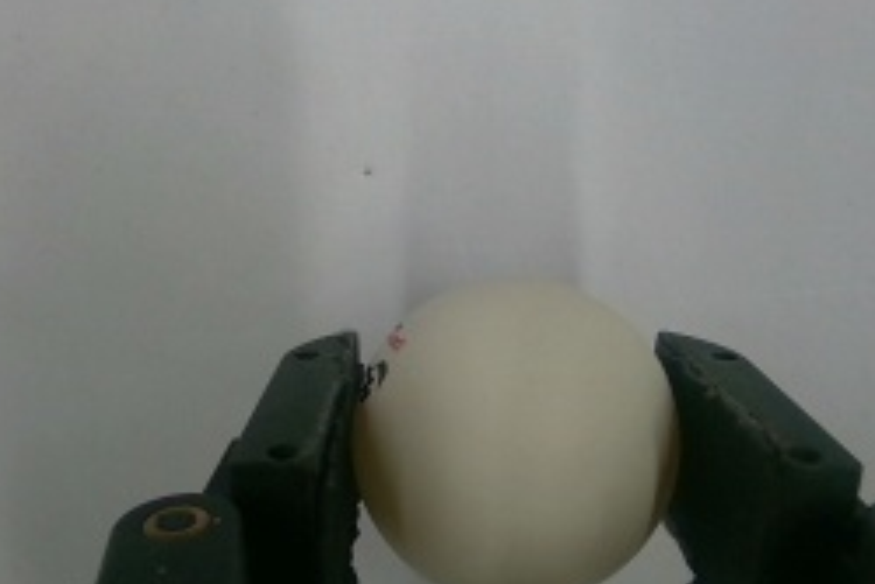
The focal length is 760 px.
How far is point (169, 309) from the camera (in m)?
0.132
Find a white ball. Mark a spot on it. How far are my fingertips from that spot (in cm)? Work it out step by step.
Where the fingertips would meet: pixel (506, 396), depth ≈ 11.4 cm
White ball: pixel (516, 424), depth ≈ 7.4 cm
Ahead = object depth - fingertip depth = 7.4 - 11.4 = -4.0 cm
Right of the fingertips ≈ -0.2 cm
Down from the fingertips ≈ 0.0 cm
Distance = sqrt(ahead^2 + right^2 + down^2) = sqrt((-4.0)^2 + (-0.2)^2 + 0.0^2) = 4.0 cm
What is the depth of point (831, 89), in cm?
12.5
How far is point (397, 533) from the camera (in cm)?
7.9
